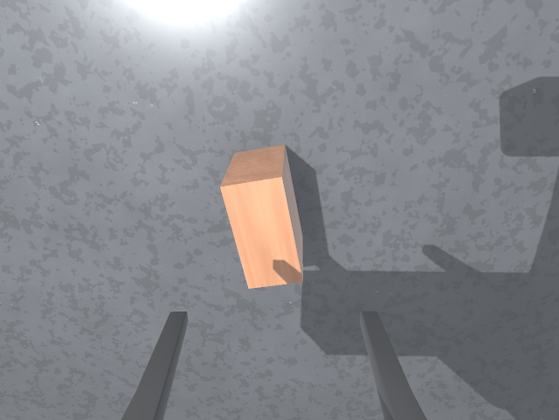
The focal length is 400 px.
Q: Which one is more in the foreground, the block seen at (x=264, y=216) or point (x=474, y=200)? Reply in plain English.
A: The block seen at (x=264, y=216) is in front.
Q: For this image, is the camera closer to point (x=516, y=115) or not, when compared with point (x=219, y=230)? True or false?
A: True.
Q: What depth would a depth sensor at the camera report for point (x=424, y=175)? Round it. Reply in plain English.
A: 30 centimetres from the camera.
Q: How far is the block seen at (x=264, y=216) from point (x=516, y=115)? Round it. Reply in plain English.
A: Looks like 18 centimetres.
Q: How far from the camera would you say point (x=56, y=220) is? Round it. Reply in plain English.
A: Maybe 33 centimetres.
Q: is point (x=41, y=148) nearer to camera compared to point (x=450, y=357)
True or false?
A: True.
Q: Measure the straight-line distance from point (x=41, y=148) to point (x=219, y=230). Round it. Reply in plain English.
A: Estimated: 15 centimetres.
